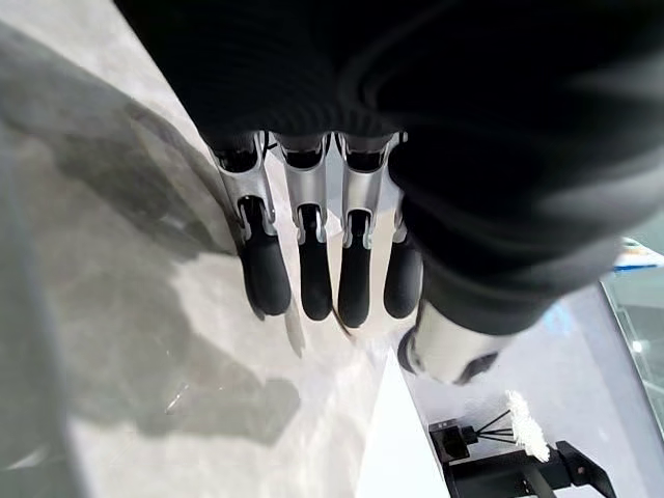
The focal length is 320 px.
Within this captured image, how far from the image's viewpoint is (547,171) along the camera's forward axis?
42 millimetres

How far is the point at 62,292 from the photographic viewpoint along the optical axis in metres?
0.064

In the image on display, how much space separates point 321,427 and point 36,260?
5.09 inches

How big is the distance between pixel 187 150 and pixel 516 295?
0.342 feet

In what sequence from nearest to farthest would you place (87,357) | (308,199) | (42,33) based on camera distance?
1. (87,357)
2. (42,33)
3. (308,199)

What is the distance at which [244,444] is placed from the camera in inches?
3.80

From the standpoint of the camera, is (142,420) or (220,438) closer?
(142,420)

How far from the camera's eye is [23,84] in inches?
2.97

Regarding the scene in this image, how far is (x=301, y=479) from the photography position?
0.126m

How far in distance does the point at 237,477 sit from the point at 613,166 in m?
0.108

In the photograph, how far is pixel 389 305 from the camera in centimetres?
13.5

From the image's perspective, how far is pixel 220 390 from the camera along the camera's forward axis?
9.4 centimetres

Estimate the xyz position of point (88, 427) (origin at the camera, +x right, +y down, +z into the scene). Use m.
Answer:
(-0.046, 0.029, 0.061)

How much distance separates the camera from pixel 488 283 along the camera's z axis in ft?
0.225

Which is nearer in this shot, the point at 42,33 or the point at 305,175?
the point at 42,33

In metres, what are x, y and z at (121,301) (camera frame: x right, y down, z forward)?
(-0.046, 0.007, 0.070)

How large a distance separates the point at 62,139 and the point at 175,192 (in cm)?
2.6

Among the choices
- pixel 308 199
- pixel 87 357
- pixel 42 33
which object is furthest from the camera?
pixel 308 199

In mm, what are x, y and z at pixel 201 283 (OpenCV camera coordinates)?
(-36, 4, 88)

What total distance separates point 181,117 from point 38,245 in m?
0.064

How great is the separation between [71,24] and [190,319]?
0.097 metres

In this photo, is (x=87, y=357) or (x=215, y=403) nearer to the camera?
(x=87, y=357)

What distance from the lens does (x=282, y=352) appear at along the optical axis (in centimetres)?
13.5
